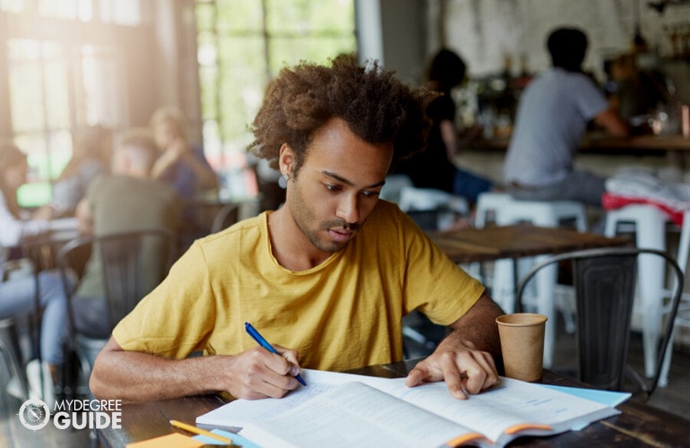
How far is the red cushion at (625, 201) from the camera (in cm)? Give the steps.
Opposite edges: (602, 199), (683, 216)
Physical span parallel to the image plane ≈ 38.4 cm
Span in the image = √((683 - 602)² + (216 - 199)²) = 83 px
Focal length ≈ 830 px
Depth = focal length × physical span / span in the image = 830 × 38.4 / 83 = 384.0 cm
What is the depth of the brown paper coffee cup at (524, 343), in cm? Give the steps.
Opposite edges: (521, 312), (521, 380)
Physical span parallel to the image plane ≈ 11.7 cm
Span in the image = 380 - 312 = 68 px
Depth = focal length × physical span / span in the image = 830 × 11.7 / 68 = 142.8 cm
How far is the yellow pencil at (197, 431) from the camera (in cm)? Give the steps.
Opposite edges: (170, 421), (232, 445)
Physical span parallel to the image plane ≈ 10.1 cm
Span in the image = √((232 - 170)² + (445 - 421)²) = 66 px
Depth = focal length × physical span / span in the image = 830 × 10.1 / 66 = 127.0 cm
